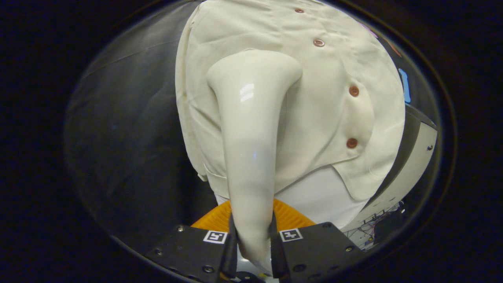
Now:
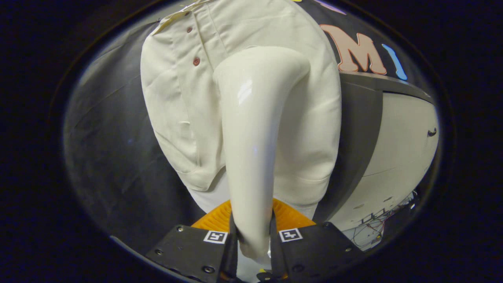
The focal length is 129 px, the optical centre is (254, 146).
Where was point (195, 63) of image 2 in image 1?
[318, 43]
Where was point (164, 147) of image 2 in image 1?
[204, 136]
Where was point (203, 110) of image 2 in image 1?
[320, 97]
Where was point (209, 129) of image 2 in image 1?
[318, 121]
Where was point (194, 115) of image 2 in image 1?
[300, 98]
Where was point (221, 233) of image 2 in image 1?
on the gripper
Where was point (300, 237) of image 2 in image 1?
on the gripper
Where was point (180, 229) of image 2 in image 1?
on the gripper
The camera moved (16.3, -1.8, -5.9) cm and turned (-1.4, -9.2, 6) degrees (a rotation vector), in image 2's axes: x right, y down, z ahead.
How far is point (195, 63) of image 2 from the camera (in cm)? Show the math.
Same point in image 1: (318, 43)
Lens distortion: too large to triangulate
Depth ~ 13.3 cm
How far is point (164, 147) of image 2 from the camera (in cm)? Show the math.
Same point in image 1: (204, 136)
Lens distortion: too large to triangulate
Depth ~ 24.7 cm
